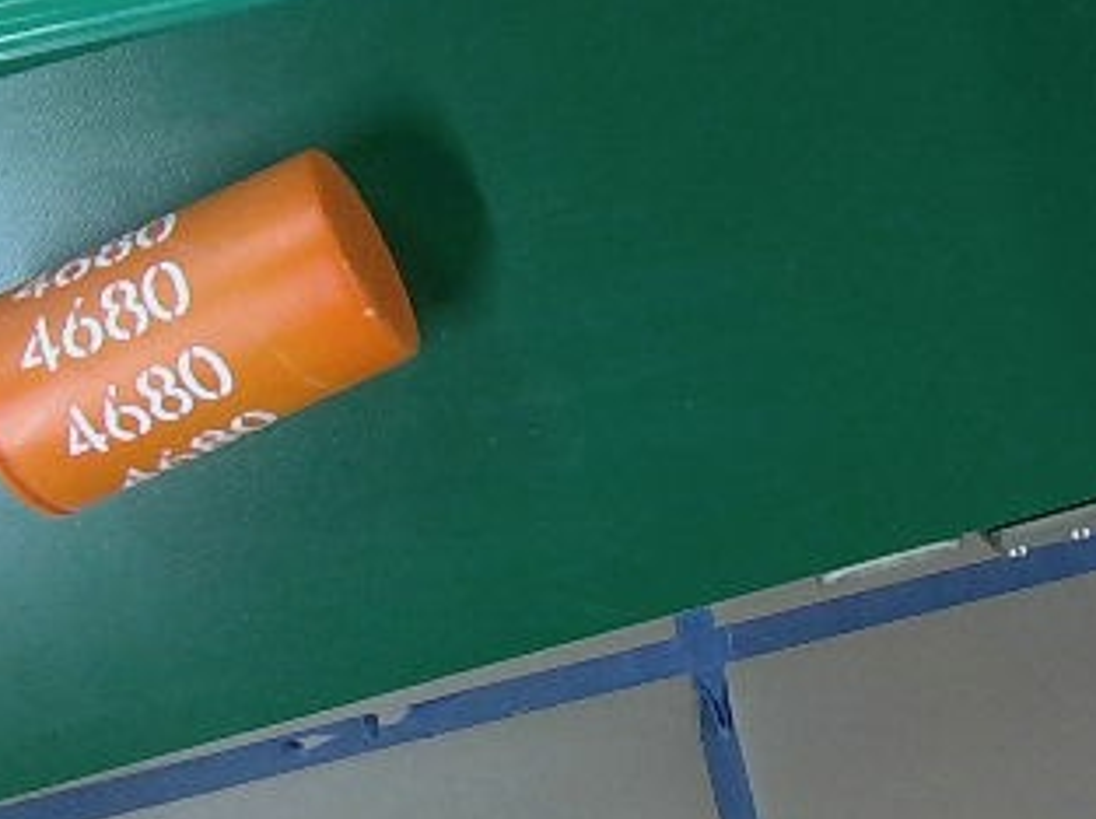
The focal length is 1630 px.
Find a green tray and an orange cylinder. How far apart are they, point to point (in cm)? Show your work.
Green tray: pixel (817, 190), depth ≈ 34.7 cm
Orange cylinder: pixel (110, 372), depth ≈ 32.1 cm
Offset across the image ≈ 14.7 cm
Depth offset = 34.7 - 32.1 = 2.6 cm
Total distance = √(offset across the image² + depth offset²) = √(14.7² + 2.6²) = 14.9 cm
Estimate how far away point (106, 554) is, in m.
0.352
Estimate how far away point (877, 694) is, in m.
0.437
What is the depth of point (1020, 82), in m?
0.346
